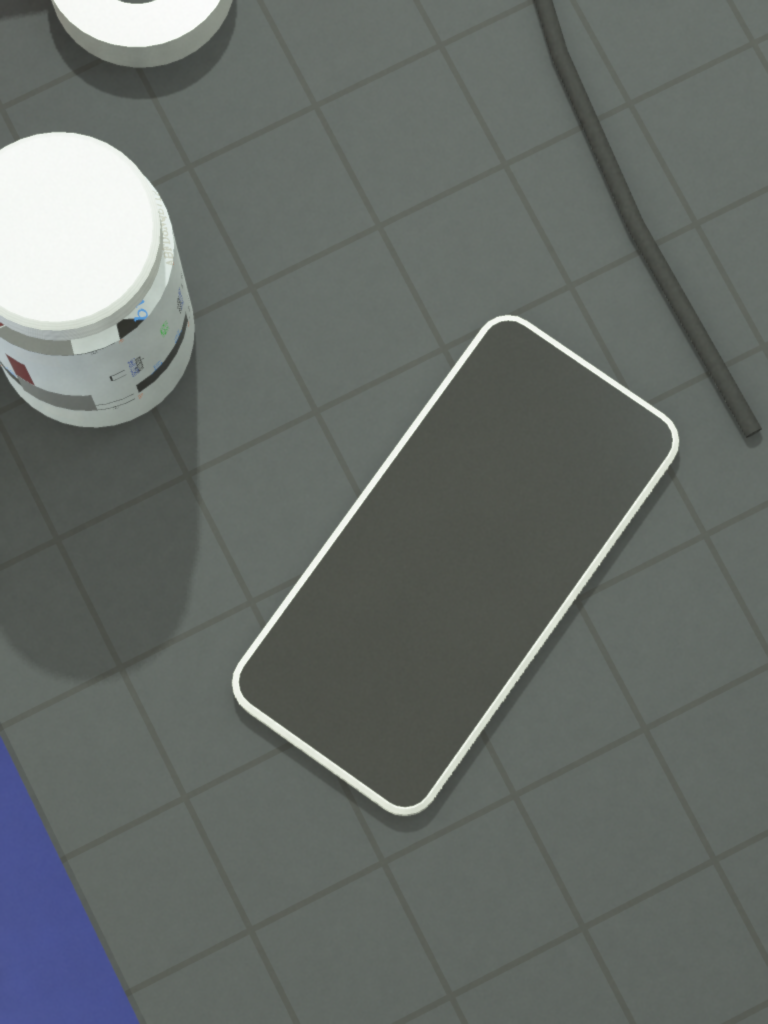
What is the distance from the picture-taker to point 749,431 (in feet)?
3.01

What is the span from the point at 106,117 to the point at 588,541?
0.21 meters

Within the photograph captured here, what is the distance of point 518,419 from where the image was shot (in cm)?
91.5

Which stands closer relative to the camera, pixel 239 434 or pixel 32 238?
pixel 32 238

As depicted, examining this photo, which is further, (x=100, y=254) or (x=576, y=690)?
(x=576, y=690)

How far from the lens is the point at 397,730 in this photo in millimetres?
896

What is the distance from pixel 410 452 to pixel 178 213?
0.11 meters

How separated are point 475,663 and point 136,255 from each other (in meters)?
0.17

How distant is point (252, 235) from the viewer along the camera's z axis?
936mm

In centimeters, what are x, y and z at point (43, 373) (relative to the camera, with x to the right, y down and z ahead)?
(-9.9, -4.0, 85.4)

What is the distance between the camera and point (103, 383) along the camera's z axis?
86.6cm

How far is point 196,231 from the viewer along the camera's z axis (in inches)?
36.84

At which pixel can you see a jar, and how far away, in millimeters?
(88, 283), 813 millimeters

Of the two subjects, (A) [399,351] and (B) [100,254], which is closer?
(B) [100,254]

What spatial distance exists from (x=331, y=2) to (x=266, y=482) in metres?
0.16

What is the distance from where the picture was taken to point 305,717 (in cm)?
89.6

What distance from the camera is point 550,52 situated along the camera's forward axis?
3.096 feet

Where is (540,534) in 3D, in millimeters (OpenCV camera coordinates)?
(48, 7, 908)
